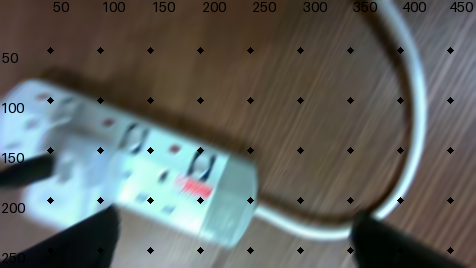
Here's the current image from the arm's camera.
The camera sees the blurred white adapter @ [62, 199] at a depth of 0.153 meters.
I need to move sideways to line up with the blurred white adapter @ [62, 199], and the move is 0.111 meters to the left.
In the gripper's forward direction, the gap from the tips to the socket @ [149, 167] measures 0.081 meters.
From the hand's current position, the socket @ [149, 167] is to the left.
